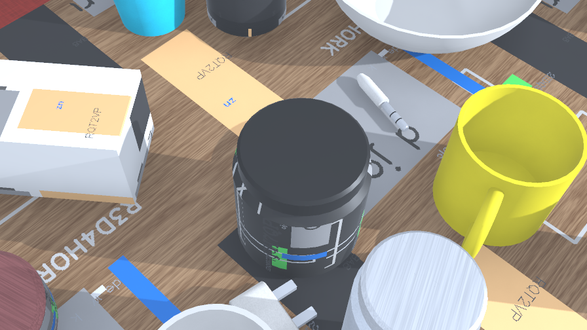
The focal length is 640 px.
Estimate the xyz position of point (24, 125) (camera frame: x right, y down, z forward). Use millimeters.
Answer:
(-172, -25, 407)

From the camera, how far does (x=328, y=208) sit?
1.172 feet

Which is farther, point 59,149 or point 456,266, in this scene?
point 59,149

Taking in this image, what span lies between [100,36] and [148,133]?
0.13 metres

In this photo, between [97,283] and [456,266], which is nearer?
[456,266]

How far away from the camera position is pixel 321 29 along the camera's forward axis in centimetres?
56.1

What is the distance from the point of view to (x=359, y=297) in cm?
28.5

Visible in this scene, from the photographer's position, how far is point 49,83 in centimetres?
42.8

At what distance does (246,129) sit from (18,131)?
150 millimetres

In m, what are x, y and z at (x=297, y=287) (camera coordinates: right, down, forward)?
(0.002, 0.081, 0.421)

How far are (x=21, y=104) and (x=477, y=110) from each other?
306mm

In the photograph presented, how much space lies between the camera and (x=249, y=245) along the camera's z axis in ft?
1.35

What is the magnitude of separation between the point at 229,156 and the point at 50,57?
184 millimetres

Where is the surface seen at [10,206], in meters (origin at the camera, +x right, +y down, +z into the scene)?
(-0.201, 0.029, 0.450)

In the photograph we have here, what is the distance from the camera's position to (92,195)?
447 mm

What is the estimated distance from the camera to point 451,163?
42.1 cm

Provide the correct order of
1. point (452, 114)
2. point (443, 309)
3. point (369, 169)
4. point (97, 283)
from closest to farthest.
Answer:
point (443, 309) → point (369, 169) → point (97, 283) → point (452, 114)

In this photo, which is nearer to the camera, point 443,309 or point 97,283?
point 443,309

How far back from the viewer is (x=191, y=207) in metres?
0.45

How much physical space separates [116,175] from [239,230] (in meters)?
0.09

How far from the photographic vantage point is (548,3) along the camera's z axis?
0.59 meters

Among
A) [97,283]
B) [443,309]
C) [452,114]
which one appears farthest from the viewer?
[452,114]

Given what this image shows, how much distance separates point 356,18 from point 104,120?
8.32 inches
